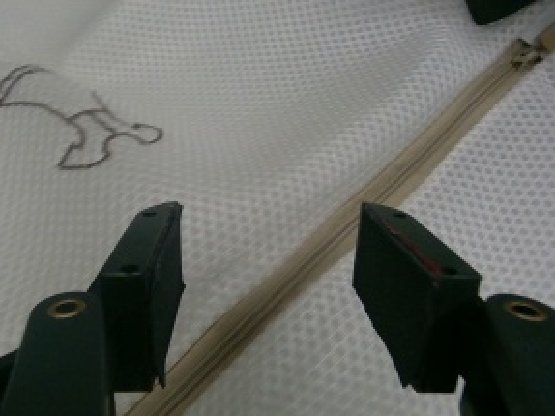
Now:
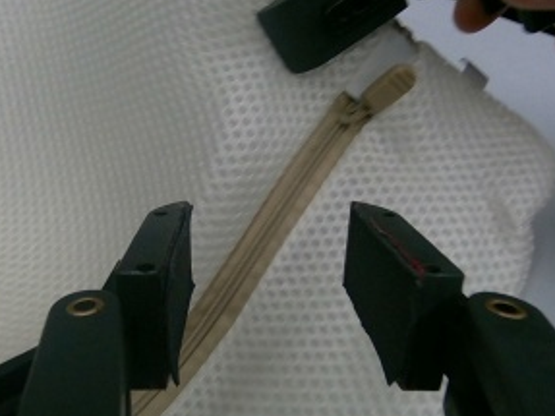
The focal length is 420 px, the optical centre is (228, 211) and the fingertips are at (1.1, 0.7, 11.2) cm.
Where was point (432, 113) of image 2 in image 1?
out of view
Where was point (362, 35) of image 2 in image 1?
out of view
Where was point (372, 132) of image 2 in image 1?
[543, 70]
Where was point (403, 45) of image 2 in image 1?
out of view
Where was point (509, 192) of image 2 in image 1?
out of view
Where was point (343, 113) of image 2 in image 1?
[516, 55]
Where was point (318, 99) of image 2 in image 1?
[496, 42]
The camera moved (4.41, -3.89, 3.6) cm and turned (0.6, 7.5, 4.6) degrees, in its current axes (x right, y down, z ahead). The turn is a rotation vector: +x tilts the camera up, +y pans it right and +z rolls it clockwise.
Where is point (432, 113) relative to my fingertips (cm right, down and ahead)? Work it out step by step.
Same point in image 1: out of view, so can't triangulate
Estimated depth ≈ 15.3 cm
Right of the camera = (x - centre x) · depth / focal length = (432 - 228) · 15.3 / 420 = 7.4 cm
Down from the camera = (y - centre y) · depth / focal length = (113 - 211) · 15.3 / 420 = -3.6 cm
Offset = (right, down, depth) - fingertips = (7.4, -3.6, 15.3) - (1.1, 0.7, 11.2) = (6.3, -4.3, 4.1) cm
Between the fingers? no
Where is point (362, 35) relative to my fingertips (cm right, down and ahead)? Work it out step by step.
Same point in image 1: out of view, so can't triangulate
Estimated depth ≈ 14.4 cm
Right of the camera = (x - centre x) · depth / focal length = (362 - 228) · 14.4 / 420 = 4.6 cm
Down from the camera = (y - centre y) · depth / focal length = (35 - 211) · 14.4 / 420 = -6.0 cm
Offset = (right, down, depth) - fingertips = (4.6, -6.0, 14.4) - (1.1, 0.7, 11.2) = (3.5, -6.7, 3.2) cm
Between the fingers? no
